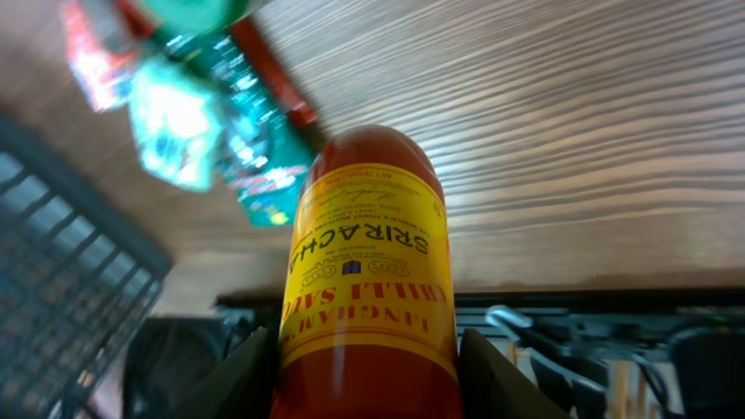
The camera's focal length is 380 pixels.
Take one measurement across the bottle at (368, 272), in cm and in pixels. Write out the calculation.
True span ≈ 4.2 cm
Edge pixels: (289, 272), (449, 272)
Span in pixels = 449 - 289 = 160 px
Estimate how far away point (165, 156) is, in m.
0.334
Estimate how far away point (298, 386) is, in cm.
7.6
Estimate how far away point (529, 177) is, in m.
0.273
